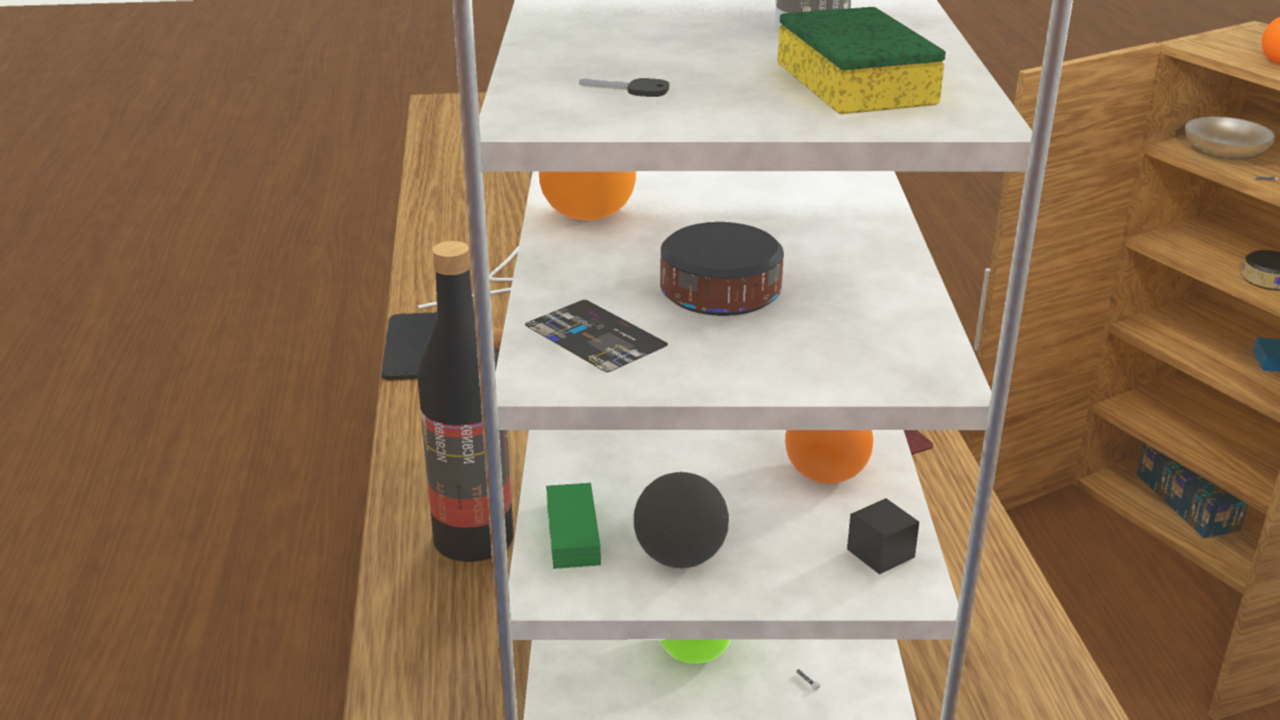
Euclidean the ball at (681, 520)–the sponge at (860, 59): 32.7 centimetres.
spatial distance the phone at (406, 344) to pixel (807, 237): 69.1 centimetres.
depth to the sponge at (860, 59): 73.2 centimetres.
